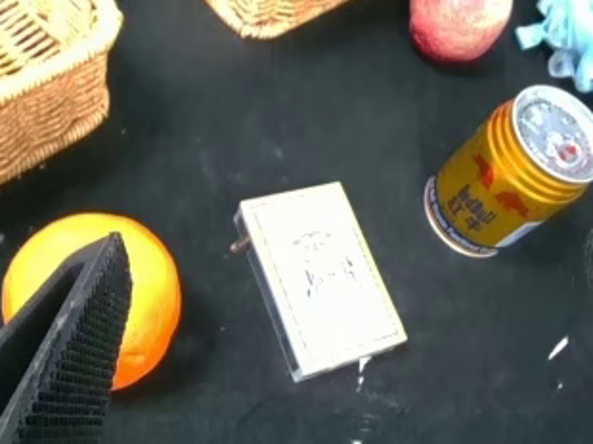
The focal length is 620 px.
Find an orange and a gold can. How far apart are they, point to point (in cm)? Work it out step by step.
Orange: pixel (155, 307), depth ≈ 24.5 cm
Gold can: pixel (530, 161), depth ≈ 31.5 cm
Difference across the image ≈ 18.7 cm
Depth difference = 31.5 - 24.5 = 7.0 cm
Distance = √(difference across the image² + depth difference²) = √(18.7² + 7.0²) = 20.0 cm
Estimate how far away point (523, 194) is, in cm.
32.6
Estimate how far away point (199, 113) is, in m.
0.359
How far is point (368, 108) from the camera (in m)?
0.402
